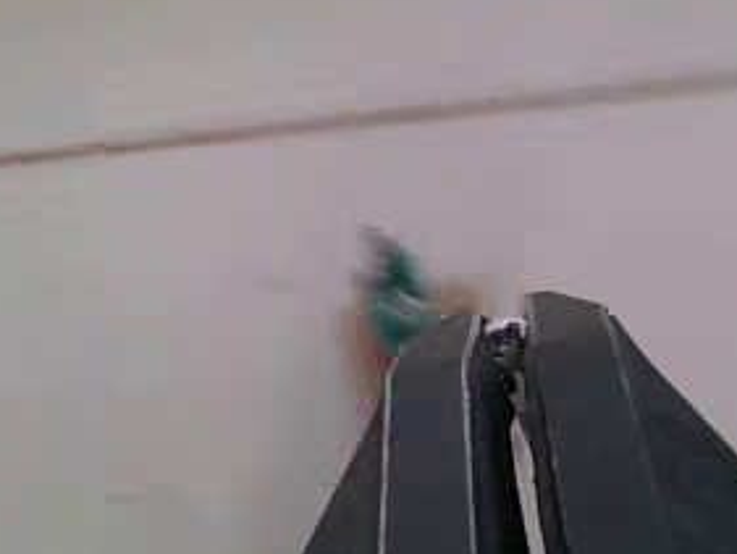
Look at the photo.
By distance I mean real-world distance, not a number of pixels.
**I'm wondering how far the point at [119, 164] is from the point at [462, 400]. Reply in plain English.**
Roughly 7.2 inches.

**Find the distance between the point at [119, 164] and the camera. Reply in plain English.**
About 9.7 inches from the camera.

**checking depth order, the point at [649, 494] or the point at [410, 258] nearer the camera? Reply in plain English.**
The point at [649, 494] sits closer.

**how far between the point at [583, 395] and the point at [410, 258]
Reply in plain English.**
They're about 5.3 inches apart.

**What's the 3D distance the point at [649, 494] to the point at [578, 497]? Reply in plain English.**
About 0.2 inches.

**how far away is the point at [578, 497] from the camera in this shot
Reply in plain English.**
Close to 2.6 inches.

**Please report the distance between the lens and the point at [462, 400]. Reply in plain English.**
Roughly 3.1 inches.

